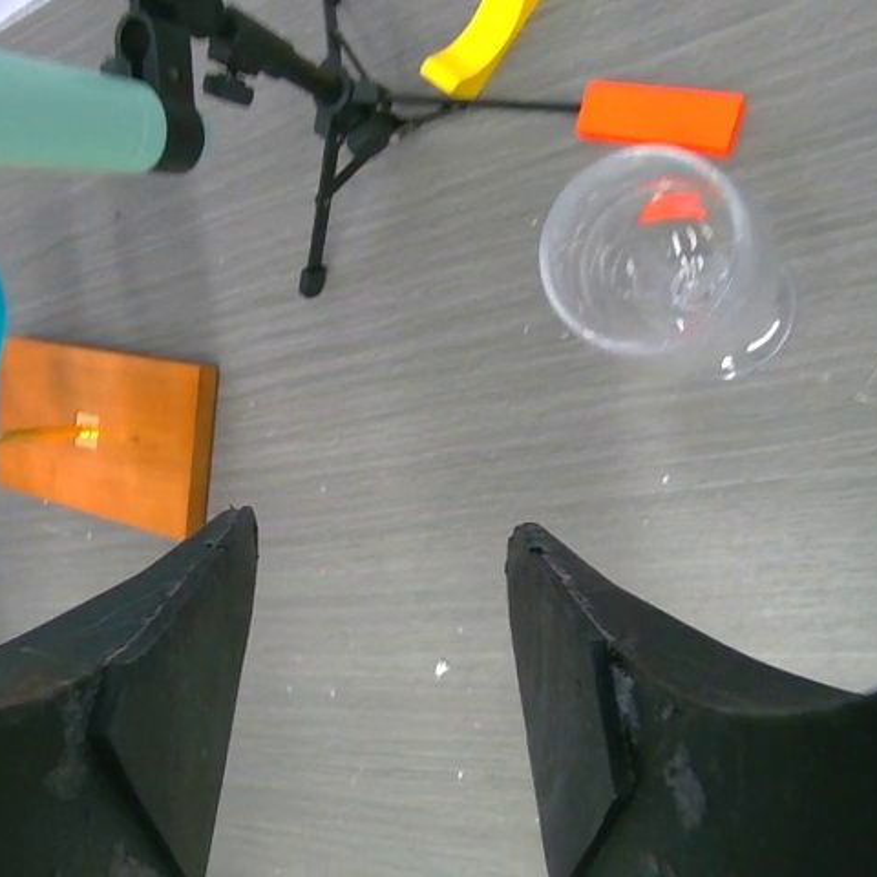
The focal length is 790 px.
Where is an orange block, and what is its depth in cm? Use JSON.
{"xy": [633, 114], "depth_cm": 38.5}
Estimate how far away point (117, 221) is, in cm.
58.0
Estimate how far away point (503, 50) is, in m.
0.422
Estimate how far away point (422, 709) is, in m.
0.473
